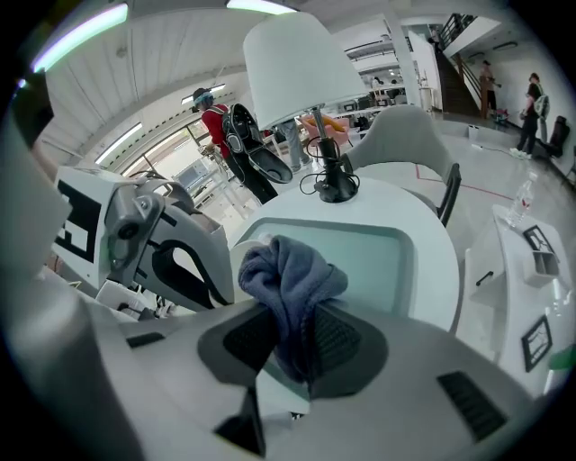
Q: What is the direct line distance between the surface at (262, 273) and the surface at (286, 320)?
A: About 1.5 in.
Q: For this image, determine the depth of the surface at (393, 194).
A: Roughly 9.6 in from the viewpoint.
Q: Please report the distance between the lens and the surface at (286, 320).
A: I'd estimate 3.3 in.
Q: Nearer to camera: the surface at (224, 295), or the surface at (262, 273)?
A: Pretty sure it's the surface at (262, 273).
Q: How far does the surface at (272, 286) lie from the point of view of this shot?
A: Estimated at 3.7 in.
